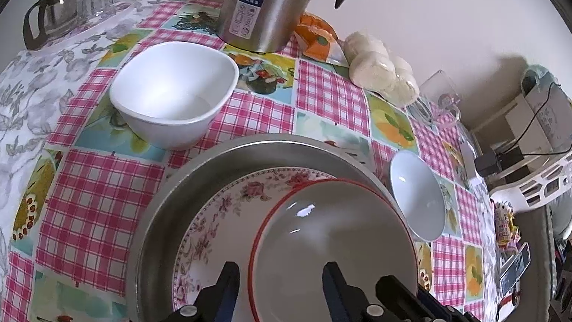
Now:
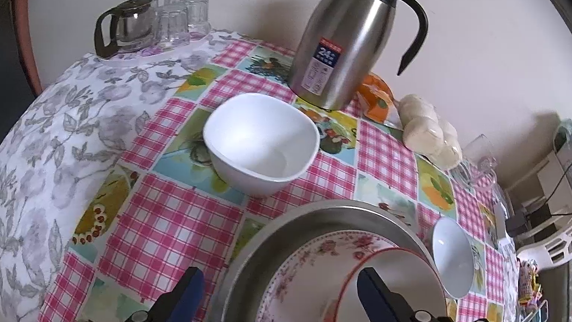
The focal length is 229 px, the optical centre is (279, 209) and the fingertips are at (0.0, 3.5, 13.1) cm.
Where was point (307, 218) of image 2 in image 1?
[224, 160]
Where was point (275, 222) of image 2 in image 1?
[185, 169]
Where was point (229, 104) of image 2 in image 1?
[139, 57]
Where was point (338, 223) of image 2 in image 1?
[266, 162]
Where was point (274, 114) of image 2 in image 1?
[192, 59]
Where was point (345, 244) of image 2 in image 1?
[276, 186]
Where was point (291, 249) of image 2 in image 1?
[207, 198]
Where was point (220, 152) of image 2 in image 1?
[129, 109]
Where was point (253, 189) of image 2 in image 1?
[171, 140]
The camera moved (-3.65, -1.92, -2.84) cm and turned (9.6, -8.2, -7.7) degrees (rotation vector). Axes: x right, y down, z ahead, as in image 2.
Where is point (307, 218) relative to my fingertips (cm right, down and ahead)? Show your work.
In image 1: (224, 160)
Lens distortion: small
With the camera's turn undone = (224, 160) rotated by (-9.6, 8.2, 7.7) degrees = (263, 195)
Disparity in x = 263 − 307 = -44 px
Pixels from centre = 263 − 279 = -16 px
Depth = (focal length × move right − pixels from centre × move ahead) ÷ disparity = (229 × (-3.65) − (-16) × (-2.84)) ÷ (-44) = (-835.85 − 45.44) ÷ (-44) = -881.29 ÷ (-44) = 20.0 cm
Right of the camera = (x − centre x) × depth ÷ focal length = (307 − 279) × 20.0 ÷ 229 = 2.4 cm
Down from the camera = (y − centre y) × depth ÷ focal length = (218 − 209) × 20.0 ÷ 229 = 0.8 cm
Offset = (right, down, depth) − fingertips = (2.4, 0.8, 20.0) − (0.0, 3.5, 13.1) = (2.4, -2.7, 6.9) cm
If I closed now, would that point be between the fingertips? no
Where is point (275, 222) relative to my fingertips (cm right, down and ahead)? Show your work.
In image 1: (185, 169)
Lens distortion: too large to triangulate
Depth by eye ≈ 18.1 cm
Right of the camera = (x − centre x) × depth ÷ focal length = (275 − 279) × 18.1 ÷ 229 = -0.3 cm
Down from the camera = (y − centre y) × depth ÷ focal length = (222 − 209) × 18.1 ÷ 229 = 1.0 cm
Offset = (right, down, depth) − fingertips = (-0.3, 1.0, 18.1) − (0.0, 3.5, 13.1) = (-0.3, -2.5, 5.0) cm
If I closed now, would that point be between the fingertips? no
